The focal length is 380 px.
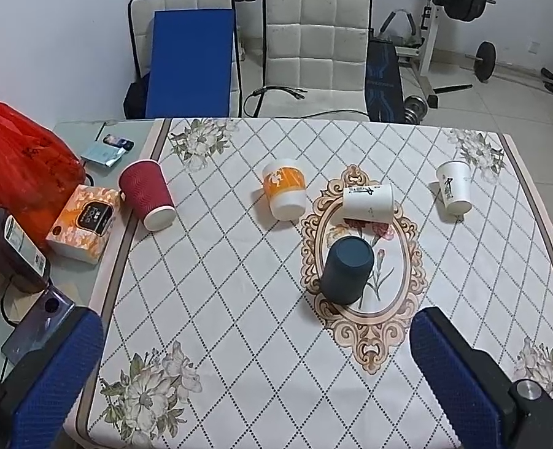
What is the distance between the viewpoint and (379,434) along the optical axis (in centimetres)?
46.0

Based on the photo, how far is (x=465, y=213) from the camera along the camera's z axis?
68.8 centimetres

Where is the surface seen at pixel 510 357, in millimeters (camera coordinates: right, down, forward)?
(391, 226, 514)

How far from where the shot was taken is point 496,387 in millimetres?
74

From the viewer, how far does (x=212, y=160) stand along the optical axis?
2.520 feet

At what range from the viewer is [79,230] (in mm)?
593

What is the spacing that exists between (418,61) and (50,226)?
2.361 m

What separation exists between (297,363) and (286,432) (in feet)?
0.344

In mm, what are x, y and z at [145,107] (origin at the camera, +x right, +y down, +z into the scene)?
(-475, -426, 1273)

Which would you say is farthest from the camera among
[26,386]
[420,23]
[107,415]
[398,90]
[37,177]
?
[420,23]

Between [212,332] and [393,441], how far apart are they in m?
0.316

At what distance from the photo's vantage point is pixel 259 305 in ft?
1.912

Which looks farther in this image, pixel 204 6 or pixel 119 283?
pixel 204 6

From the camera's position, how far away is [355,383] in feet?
1.665

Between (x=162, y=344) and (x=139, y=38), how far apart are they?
1.179 meters

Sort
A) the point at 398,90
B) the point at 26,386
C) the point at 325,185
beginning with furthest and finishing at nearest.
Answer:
the point at 398,90 > the point at 325,185 > the point at 26,386

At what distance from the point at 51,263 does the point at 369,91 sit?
1720 mm

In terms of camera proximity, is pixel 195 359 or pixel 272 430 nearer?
pixel 272 430

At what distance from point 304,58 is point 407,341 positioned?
1142 mm

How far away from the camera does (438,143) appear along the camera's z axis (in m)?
0.807

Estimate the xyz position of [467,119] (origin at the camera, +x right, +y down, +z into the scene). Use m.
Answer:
(1.169, -0.616, 2.025)

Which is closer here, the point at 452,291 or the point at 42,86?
the point at 452,291

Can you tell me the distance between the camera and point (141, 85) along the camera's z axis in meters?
1.305
